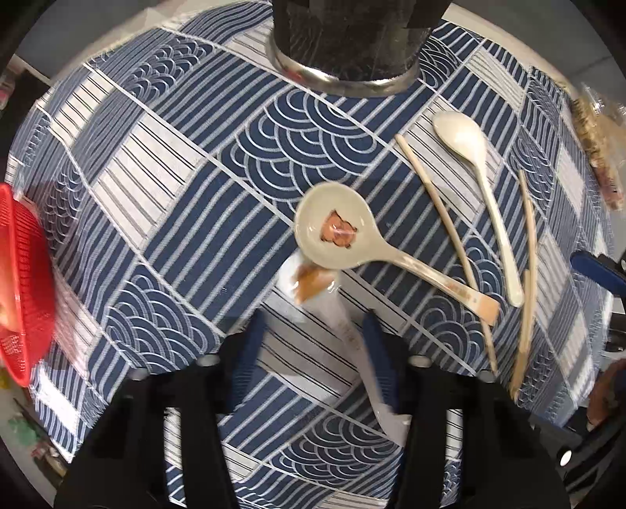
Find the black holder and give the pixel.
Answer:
(344, 47)

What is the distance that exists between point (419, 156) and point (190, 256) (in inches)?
5.58

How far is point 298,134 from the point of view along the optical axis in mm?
121

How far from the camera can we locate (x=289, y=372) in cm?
11.6

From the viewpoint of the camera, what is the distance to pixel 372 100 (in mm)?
125

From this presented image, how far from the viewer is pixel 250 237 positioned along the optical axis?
11.8 cm

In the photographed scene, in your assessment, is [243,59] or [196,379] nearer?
[196,379]

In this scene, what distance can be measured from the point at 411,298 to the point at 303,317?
0.194ft

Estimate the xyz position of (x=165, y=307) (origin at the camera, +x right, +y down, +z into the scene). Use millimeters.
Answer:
(-80, 29, 113)

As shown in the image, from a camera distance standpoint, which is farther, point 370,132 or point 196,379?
point 370,132

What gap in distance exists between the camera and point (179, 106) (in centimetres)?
11.7

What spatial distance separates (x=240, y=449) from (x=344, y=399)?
0.08 metres

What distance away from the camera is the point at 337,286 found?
0.393 ft

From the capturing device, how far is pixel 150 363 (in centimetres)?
11.0

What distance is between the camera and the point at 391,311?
121 millimetres

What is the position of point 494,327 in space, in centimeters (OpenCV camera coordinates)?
(12.7, 5.0, 12.6)

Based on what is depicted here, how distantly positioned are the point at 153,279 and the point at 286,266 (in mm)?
76

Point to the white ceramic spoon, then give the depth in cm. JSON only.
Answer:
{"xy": [344, 329], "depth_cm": 11.9}
